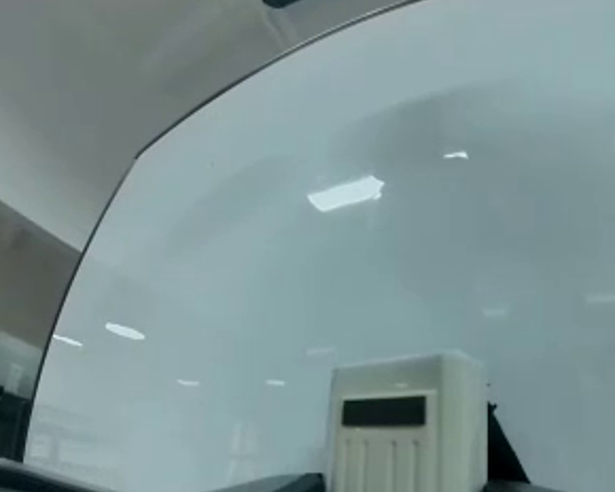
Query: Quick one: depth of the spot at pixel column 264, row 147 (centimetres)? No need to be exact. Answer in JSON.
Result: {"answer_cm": 35}
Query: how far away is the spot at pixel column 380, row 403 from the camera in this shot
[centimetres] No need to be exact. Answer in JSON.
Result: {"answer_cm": 9}
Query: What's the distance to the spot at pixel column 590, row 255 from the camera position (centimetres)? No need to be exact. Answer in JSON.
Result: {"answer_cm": 11}
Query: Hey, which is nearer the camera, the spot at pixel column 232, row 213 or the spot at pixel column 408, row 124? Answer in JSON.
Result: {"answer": "spot at pixel column 408, row 124"}
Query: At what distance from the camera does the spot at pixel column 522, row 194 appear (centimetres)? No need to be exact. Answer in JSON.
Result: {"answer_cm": 15}
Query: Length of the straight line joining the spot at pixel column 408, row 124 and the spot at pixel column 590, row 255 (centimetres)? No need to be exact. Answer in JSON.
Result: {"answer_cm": 17}
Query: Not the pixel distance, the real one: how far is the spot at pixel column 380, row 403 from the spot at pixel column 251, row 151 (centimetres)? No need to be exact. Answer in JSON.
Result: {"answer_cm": 33}
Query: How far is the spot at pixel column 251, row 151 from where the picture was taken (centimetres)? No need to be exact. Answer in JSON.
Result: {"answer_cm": 37}
